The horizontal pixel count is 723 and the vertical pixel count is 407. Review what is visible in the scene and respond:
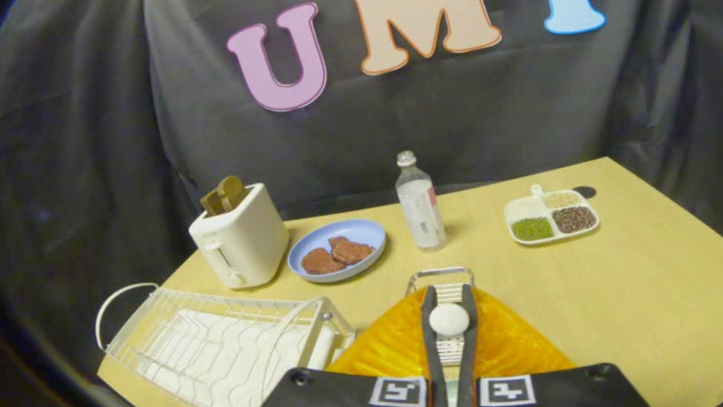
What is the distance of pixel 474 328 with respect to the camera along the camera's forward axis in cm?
10.4

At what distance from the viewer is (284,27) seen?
74.6cm

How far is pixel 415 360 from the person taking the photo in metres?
0.090

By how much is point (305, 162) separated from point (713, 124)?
1.211 m

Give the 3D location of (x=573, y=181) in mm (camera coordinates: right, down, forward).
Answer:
(447, -43, 576)

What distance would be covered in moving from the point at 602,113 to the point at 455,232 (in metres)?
0.525

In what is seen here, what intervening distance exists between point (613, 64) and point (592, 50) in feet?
0.231

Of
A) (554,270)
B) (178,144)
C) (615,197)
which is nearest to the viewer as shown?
(554,270)

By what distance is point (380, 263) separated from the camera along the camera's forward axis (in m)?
0.579

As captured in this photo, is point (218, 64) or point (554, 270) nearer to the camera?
point (554, 270)

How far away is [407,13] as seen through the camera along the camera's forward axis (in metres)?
0.657

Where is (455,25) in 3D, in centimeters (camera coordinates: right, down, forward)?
(20.3, -49.3, 64.3)

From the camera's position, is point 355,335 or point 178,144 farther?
point 178,144

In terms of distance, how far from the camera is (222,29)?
2.567 ft

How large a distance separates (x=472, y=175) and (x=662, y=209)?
498mm

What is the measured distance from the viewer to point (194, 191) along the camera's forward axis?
3.546ft

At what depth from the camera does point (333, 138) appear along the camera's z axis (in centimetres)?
86.2

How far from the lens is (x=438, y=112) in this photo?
75.6 centimetres

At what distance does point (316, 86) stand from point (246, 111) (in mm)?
245

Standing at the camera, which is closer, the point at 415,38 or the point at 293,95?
the point at 415,38

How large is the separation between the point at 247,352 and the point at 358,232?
0.363 metres

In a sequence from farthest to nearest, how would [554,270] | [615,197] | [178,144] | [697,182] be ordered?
[178,144] > [697,182] > [615,197] > [554,270]

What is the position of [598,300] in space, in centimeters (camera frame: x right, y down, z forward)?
(28.2, 15.6, 30.8)
